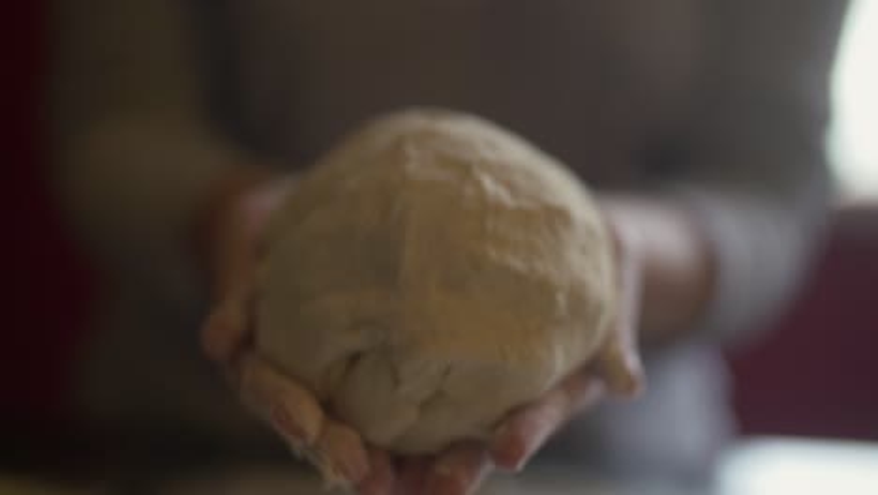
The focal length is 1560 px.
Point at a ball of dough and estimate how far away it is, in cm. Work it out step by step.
Position in the image: (434, 278)
Endpoints: (257, 334), (603, 225)
Apparent size = √((603 - 257)² + (334 - 225)²) = 363 px
True size ≈ 17.0 cm
Depth = focal length × true size / apparent size = 1560 × 17.0 / 363 = 73.1 cm
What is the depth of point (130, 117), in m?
1.04
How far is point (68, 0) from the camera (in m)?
1.04
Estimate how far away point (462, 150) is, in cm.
76.7
